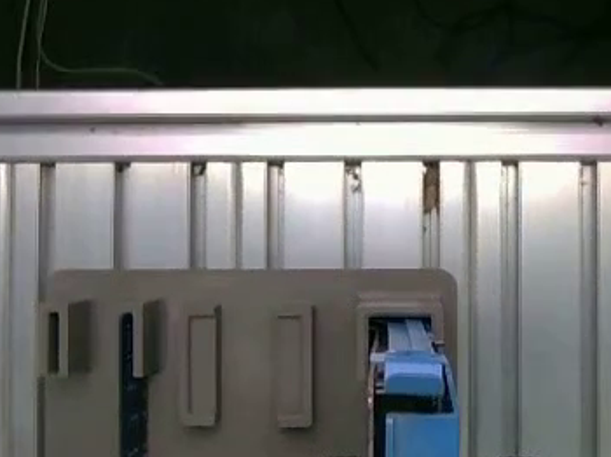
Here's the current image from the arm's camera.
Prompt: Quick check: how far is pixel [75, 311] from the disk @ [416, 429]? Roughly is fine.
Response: 8 inches or so.

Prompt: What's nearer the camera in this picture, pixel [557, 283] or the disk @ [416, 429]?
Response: The disk @ [416, 429] is nearer.

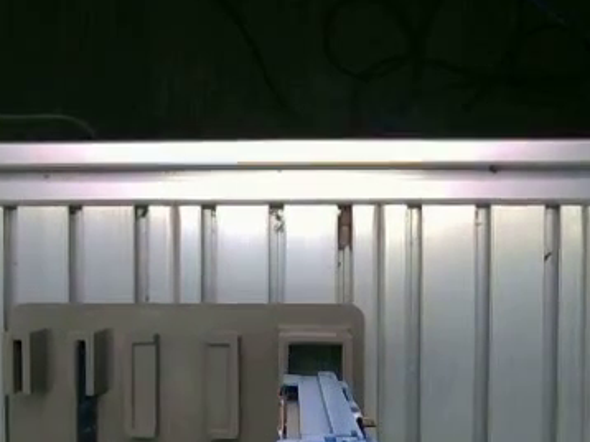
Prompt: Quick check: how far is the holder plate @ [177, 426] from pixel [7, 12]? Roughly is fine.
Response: 45 inches or so.

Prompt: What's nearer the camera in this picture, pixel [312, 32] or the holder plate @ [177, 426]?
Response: The holder plate @ [177, 426] is nearer.

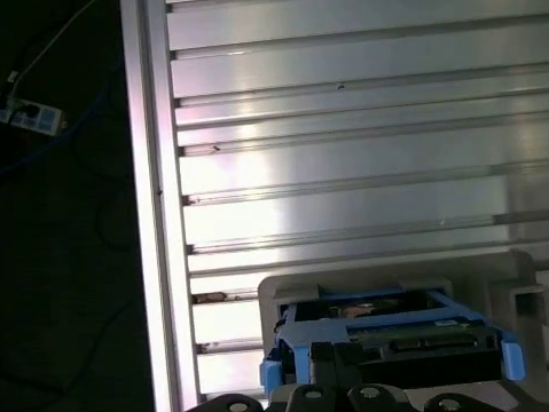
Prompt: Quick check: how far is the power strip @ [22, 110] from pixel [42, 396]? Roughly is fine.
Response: 30 inches or so.

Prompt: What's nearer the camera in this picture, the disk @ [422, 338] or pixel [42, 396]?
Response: The disk @ [422, 338] is nearer.

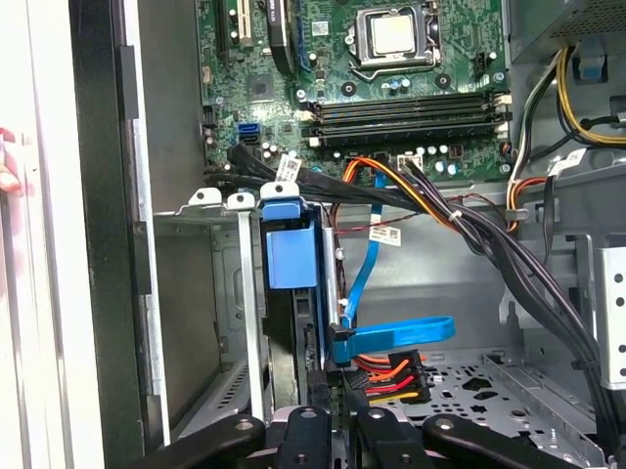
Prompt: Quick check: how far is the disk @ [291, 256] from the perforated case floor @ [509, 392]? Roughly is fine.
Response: 8 inches or so.

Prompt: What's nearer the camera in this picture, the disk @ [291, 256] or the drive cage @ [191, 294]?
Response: The disk is nearer.

